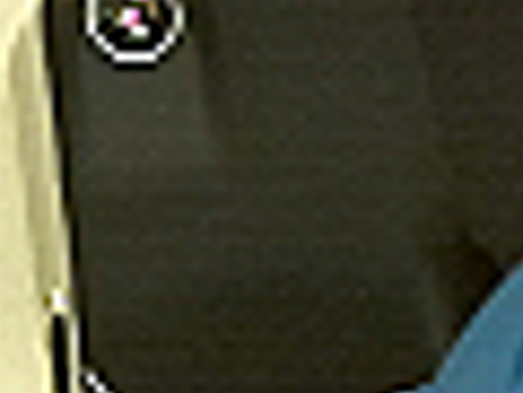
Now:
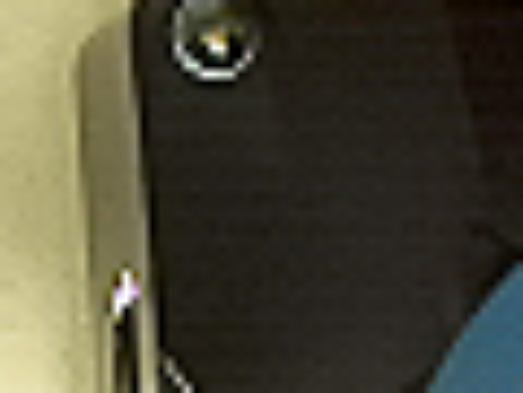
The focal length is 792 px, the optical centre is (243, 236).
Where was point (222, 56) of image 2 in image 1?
[143, 37]
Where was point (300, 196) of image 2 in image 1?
[239, 187]
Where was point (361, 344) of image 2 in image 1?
[313, 349]
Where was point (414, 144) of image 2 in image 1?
[367, 120]
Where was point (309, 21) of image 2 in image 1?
out of view
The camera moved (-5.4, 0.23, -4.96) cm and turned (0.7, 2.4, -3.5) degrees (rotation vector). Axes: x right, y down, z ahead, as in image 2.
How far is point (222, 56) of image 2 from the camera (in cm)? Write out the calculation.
Same point in image 1: (143, 37)
Lens distortion: small
Corrected for the turn = (143, 37) rotated by (-0.7, -2.4, 3.5) degrees = (122, 39)
Disparity in x = 122 - 222 = -100 px
Pixels from centre = 122 - 243 = -121 px
Depth = (focal length * move right - pixels from centre * move ahead) / disparity = (792 * (-5.4) - (-121) * (-4.96)) / (-100) = (-4276.8 - 600.16) / (-100) = -4876.96 / (-100) = 48.8 cm
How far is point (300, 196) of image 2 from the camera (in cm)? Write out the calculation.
Same point in image 1: (239, 187)
Lens distortion: small
Corrected for the turn = (239, 187) rotated by (-0.7, -2.4, 3.5) degrees = (209, 195)
Disparity in x = 209 - 300 = -91 px
Pixels from centre = 209 - 243 = -34 px
Depth = (focal length * move right - pixels from centre * move ahead) / disparity = (792 * (-5.4) - (-34) * (-4.96)) / (-91) = (-4276.8 - 168.64) / (-91) = -4445.44 / (-91) = 48.9 cm
